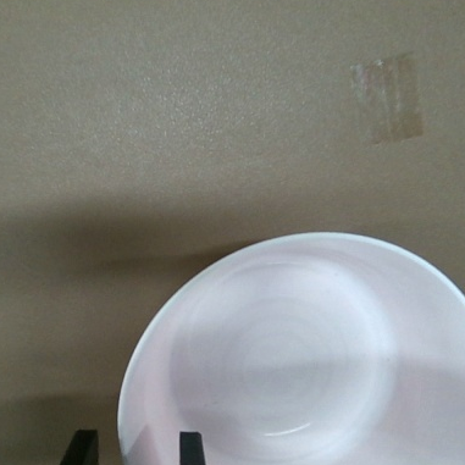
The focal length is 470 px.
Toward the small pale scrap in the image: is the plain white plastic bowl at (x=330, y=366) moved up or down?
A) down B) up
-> B
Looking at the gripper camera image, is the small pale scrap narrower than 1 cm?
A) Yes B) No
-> B
